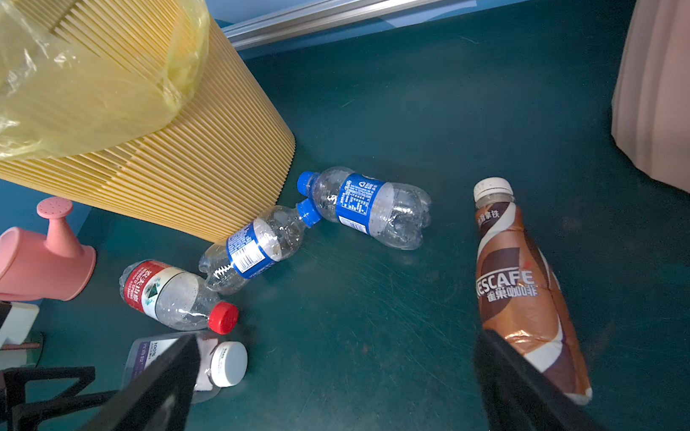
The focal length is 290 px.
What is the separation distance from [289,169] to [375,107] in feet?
0.497

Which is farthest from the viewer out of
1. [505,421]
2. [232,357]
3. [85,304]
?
[85,304]

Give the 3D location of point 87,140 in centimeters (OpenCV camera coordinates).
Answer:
(-18.3, -5.0, 18.7)

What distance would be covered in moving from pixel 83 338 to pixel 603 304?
0.674 meters

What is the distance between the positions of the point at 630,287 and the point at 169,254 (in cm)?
54.9

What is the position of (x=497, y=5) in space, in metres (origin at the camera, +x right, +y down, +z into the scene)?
(0.211, -0.274, 0.387)

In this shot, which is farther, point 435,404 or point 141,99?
point 435,404

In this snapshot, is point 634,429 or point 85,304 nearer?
point 634,429

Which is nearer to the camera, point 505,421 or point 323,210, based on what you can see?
point 505,421

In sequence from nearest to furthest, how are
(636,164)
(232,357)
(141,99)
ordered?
(141,99), (636,164), (232,357)

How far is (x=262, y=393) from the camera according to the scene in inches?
12.77

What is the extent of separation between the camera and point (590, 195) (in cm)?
27.7

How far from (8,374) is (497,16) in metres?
0.671

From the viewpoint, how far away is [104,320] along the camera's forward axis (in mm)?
455

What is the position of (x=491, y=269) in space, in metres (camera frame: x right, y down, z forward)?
(0.115, 0.038, 0.241)

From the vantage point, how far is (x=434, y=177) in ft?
1.105

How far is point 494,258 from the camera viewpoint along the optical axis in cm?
24.3

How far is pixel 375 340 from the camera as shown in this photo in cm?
30.1

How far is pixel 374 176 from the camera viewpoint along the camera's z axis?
36.5cm

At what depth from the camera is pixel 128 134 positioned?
205mm

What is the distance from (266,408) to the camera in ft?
1.044

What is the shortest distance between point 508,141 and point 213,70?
319mm

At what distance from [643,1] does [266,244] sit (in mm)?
352
